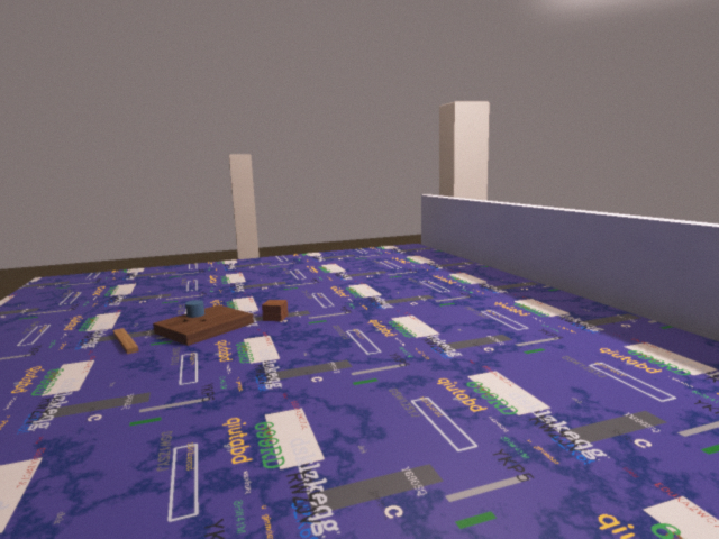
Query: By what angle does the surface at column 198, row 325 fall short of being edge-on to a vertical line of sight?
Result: About 87°.
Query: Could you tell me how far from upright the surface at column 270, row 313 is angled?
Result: About 0°.
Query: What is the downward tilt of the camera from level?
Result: About 12°.
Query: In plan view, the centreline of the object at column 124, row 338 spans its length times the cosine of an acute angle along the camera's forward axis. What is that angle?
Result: About 36°.
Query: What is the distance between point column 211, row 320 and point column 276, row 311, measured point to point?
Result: About 9 centimetres.
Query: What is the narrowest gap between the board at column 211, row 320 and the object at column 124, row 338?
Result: About 3 centimetres.
